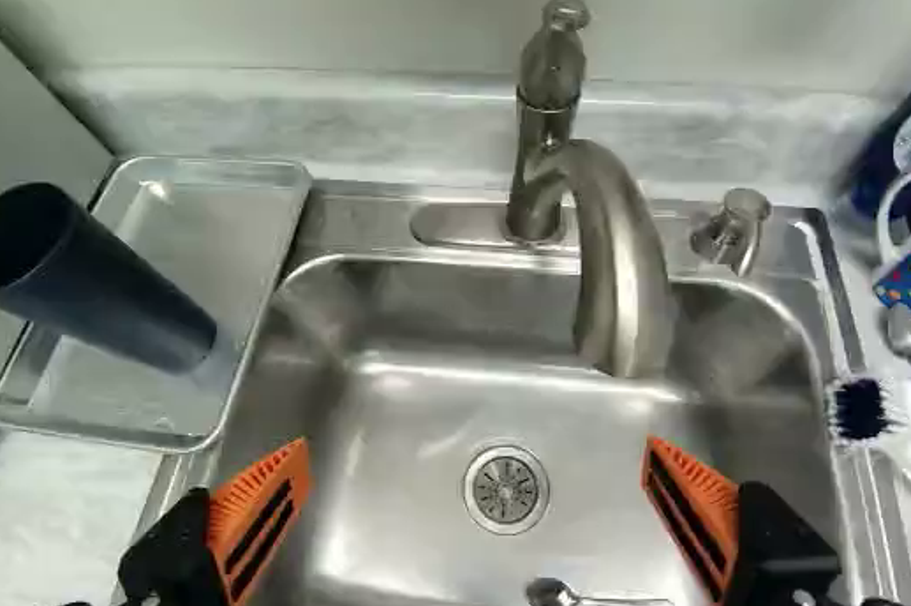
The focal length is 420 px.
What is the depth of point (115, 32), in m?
0.41
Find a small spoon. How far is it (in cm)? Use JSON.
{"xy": [598, 601], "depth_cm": 50.0}
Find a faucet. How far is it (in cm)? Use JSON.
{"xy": [619, 265], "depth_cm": 20.5}
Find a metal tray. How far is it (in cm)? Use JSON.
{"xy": [207, 233], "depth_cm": 47.4}
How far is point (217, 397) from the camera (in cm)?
39.2
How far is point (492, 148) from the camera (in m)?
0.46
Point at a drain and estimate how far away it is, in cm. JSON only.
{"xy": [508, 487], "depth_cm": 56.9}
